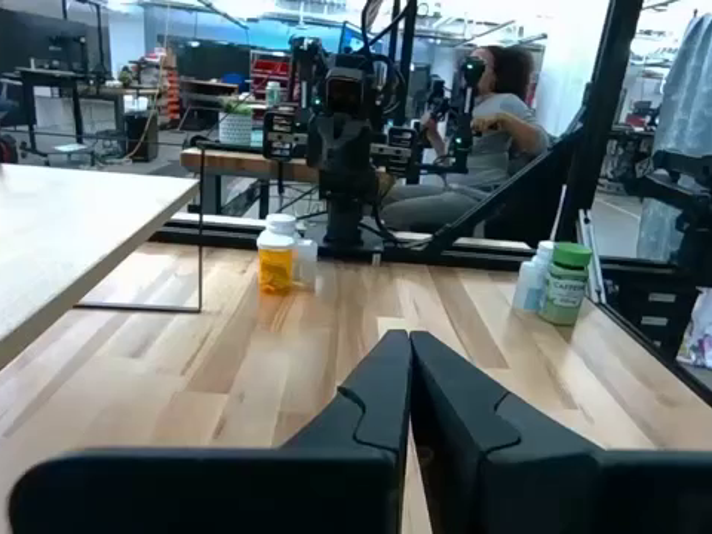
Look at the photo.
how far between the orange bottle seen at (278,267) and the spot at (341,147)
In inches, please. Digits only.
7.7
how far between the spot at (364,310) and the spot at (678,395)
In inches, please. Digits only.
14.3
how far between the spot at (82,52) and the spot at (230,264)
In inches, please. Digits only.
207.3
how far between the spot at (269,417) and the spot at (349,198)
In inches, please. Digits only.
17.6
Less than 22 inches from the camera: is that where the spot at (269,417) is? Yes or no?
Yes.
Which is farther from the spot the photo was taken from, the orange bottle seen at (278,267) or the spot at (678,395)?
orange bottle seen at (278,267)
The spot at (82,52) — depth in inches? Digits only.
190.4
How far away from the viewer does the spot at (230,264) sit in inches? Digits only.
29.0
